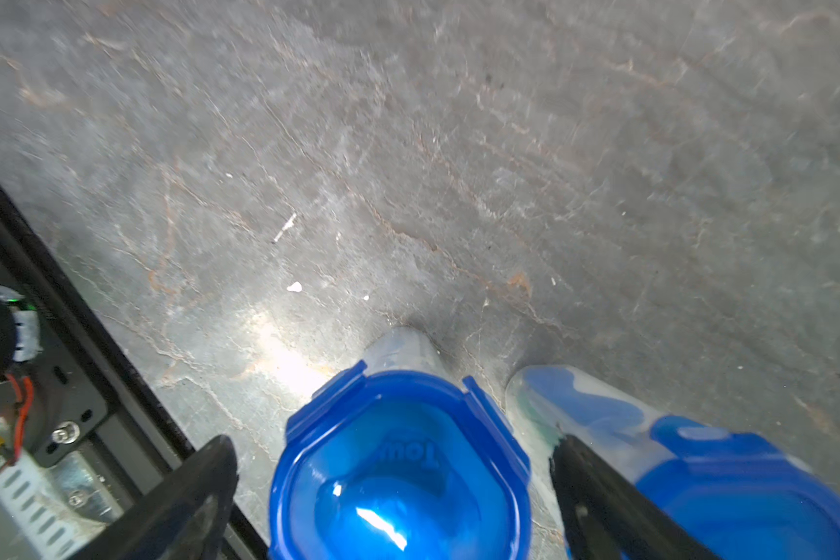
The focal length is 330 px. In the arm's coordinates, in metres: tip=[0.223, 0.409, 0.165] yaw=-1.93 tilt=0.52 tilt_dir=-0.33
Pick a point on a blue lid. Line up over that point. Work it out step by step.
Blue lid: pixel (401, 477)
Spot straight below the gripper: (399, 430)
Offset right in the picture ≈ 0.001 m
Offset up in the picture ≈ -0.014 m
Picture right, in the arm's axes = (cos(yaw), sin(yaw)) = (cos(-1.93), sin(-1.93)) = (-0.352, -0.936)
Picture up, in the arm's axes = (-sin(yaw), cos(yaw)) = (0.936, -0.352)
Move = offset right · picture right + offset up · picture up = 0.001 · (-0.352, -0.936) + (-0.014) · (0.936, -0.352) = (-0.013, 0.004) m
Goal = tip + move = (0.223, 0.409) + (-0.013, 0.004) = (0.210, 0.413) m
Distance to move = √((-0.013)² + 0.004²) = 0.014 m
Lined up to begin with (within 0.02 m)? 0.014 < 0.02, so yes
